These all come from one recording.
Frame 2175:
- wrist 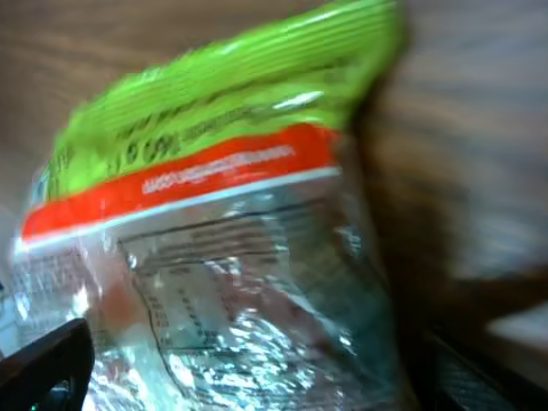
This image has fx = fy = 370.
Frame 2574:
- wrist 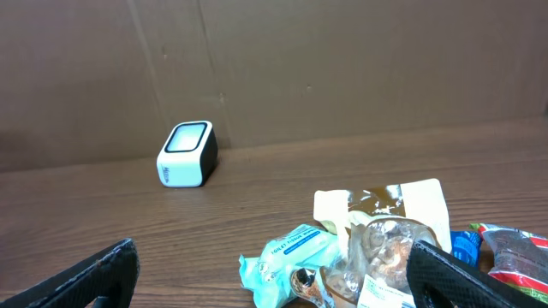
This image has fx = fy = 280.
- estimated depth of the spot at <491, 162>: 0.44 metres
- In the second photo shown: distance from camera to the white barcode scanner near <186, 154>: 0.50 metres
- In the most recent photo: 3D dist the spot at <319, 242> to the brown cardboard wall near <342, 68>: 0.39 metres
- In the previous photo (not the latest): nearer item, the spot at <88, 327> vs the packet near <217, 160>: the packet near <217, 160>
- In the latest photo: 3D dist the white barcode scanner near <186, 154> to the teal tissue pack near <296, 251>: 0.30 metres
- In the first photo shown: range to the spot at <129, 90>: 0.09 metres
